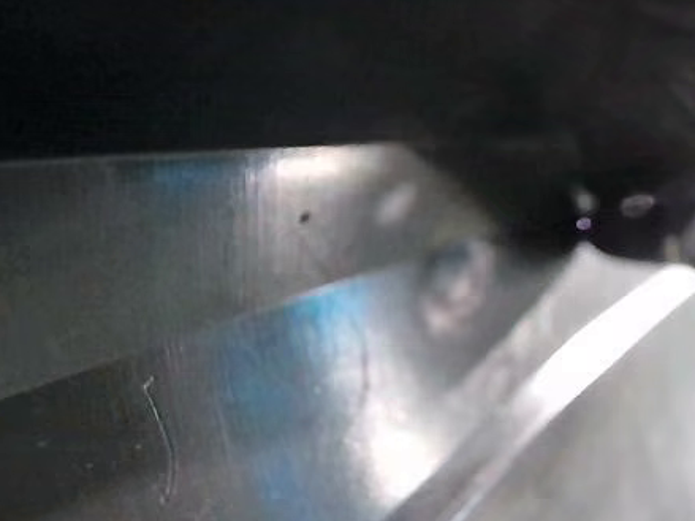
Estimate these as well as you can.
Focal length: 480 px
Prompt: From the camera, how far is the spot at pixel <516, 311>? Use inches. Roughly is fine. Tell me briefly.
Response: In camera coordinates, the spot at pixel <516, 311> has a depth of 4 in.

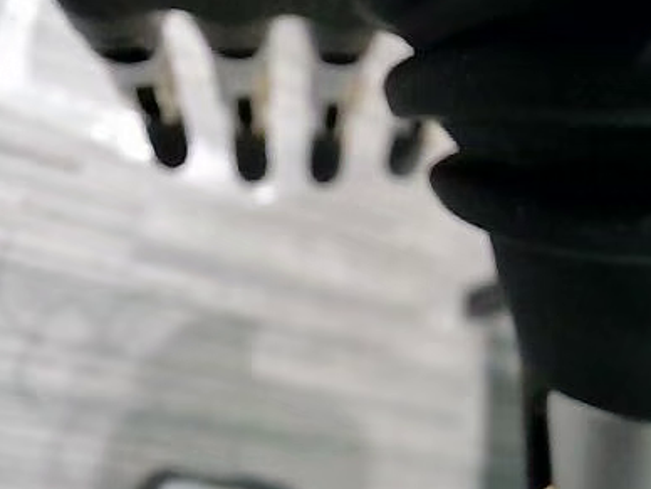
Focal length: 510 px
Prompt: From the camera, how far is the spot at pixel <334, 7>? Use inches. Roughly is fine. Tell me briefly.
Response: In camera coordinates, the spot at pixel <334, 7> has a depth of 4 in.

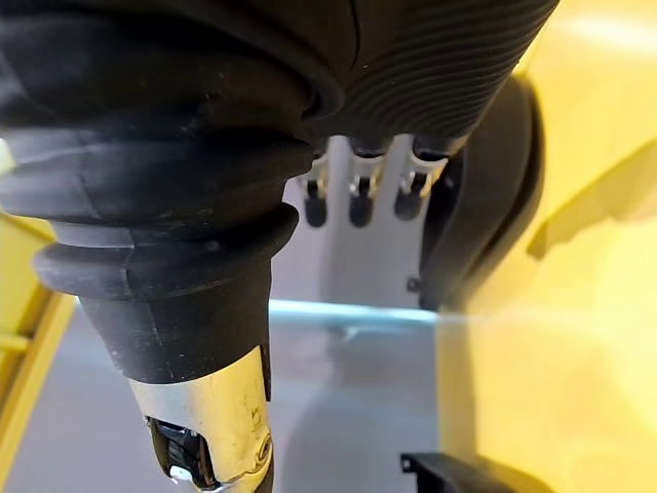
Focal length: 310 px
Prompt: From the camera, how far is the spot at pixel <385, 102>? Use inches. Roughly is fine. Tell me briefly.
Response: In camera coordinates, the spot at pixel <385, 102> has a depth of 3 in.

